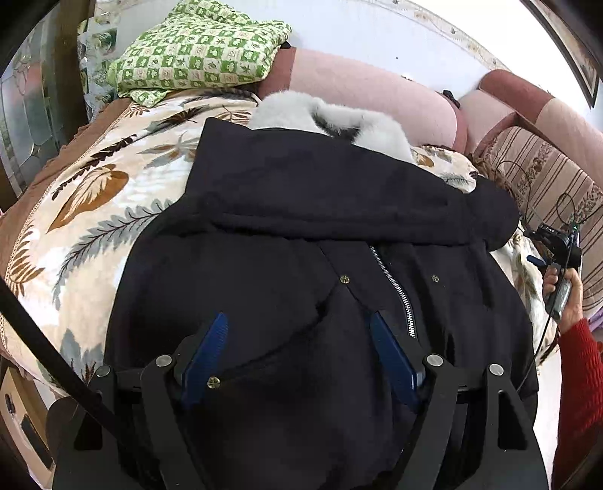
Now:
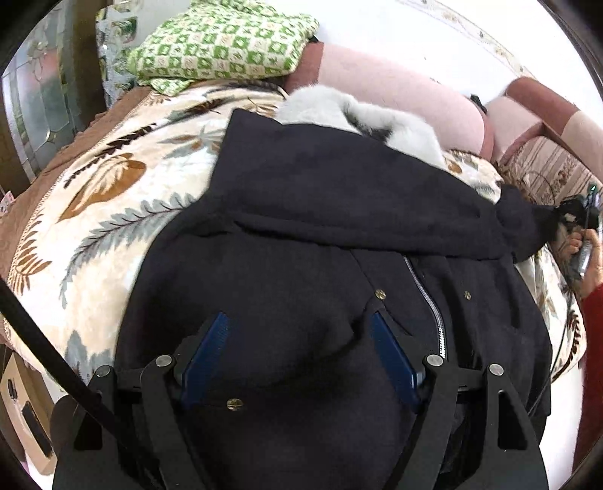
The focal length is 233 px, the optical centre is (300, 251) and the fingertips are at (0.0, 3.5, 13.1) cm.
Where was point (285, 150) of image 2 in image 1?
[257, 154]
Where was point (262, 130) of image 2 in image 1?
[235, 136]
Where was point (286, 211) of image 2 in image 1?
[257, 209]
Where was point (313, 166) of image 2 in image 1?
[284, 167]
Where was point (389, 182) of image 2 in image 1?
[357, 177]
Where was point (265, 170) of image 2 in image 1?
[238, 173]
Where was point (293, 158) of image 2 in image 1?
[264, 160]
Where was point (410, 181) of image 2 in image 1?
[378, 176]
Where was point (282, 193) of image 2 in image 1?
[255, 193]
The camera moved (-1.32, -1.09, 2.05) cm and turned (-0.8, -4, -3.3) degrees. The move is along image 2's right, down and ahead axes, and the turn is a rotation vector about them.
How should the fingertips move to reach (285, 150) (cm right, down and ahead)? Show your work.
In image 1: (257, 154)
Lens distortion: small
With the camera's turn undone = (257, 154) rotated by (0.8, 4, 3.3) degrees = (279, 149)
Shift in x = 279 − 285 = -6 px, too small to triangulate
Estimated depth ≈ 22.1 cm
Right of the camera ≈ -1.5 cm
Down from the camera ≈ -10.3 cm
Offset = (right, down, depth) − fingertips = (-1.5, -10.3, 22.1) − (0.0, 3.5, 13.1) = (-1.5, -13.8, 9.0) cm
Between the fingers? no
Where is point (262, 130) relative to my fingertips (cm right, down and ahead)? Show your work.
In image 1: (235, 136)
Lens distortion: too large to triangulate
Estimated depth ≈ 25.7 cm
Right of the camera ≈ -4.7 cm
Down from the camera ≈ -15.0 cm
Offset = (right, down, depth) − fingertips = (-4.7, -15.0, 25.7) − (0.0, 3.5, 13.1) = (-4.7, -18.5, 12.6) cm
Between the fingers? no
